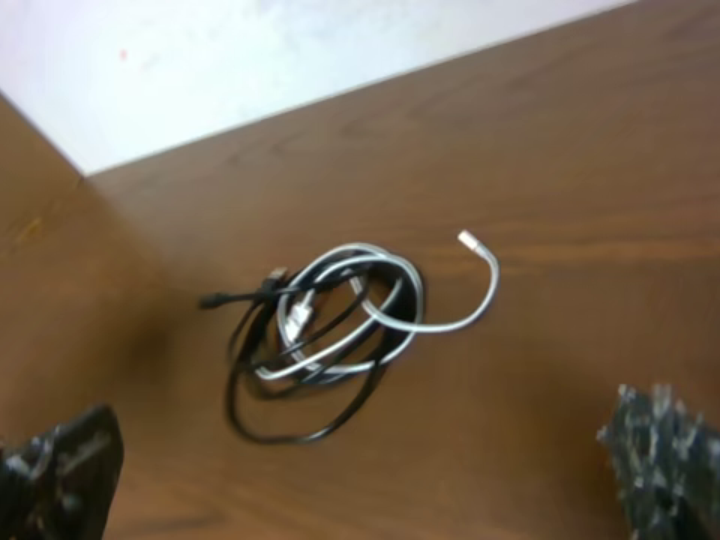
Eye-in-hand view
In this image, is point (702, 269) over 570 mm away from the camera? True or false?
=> False
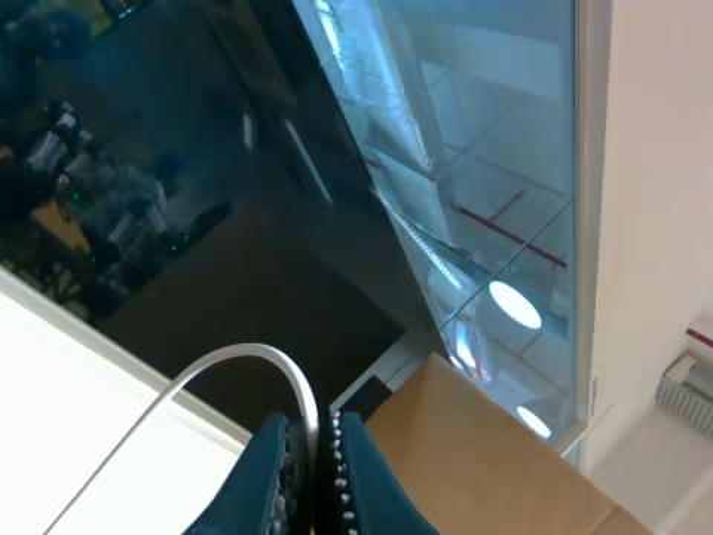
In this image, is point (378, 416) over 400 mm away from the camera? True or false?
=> True
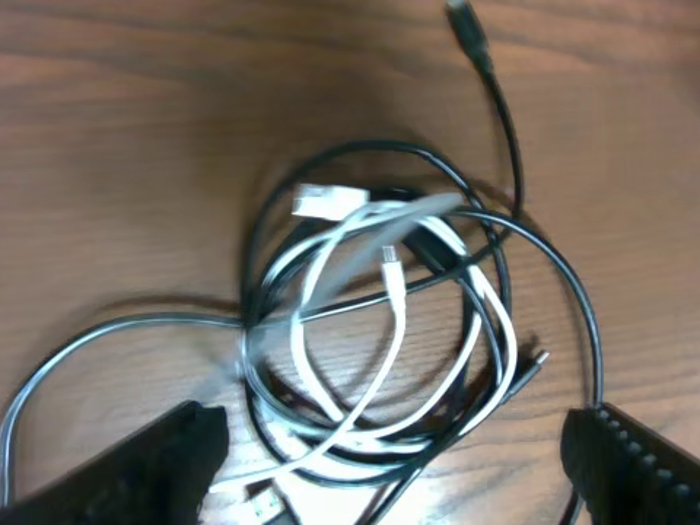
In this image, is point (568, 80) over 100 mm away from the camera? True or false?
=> True
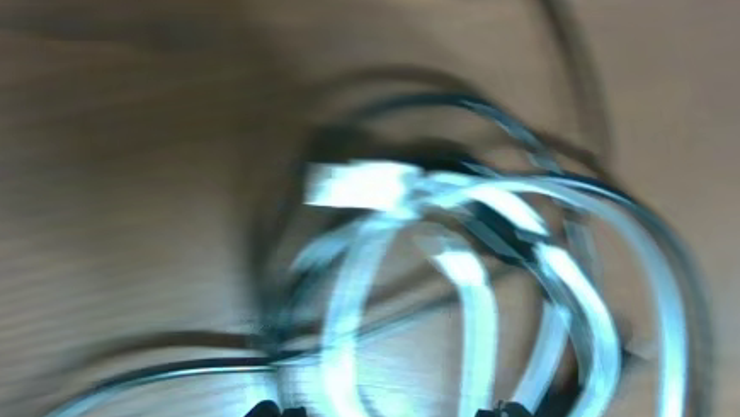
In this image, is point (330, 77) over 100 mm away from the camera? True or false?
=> True
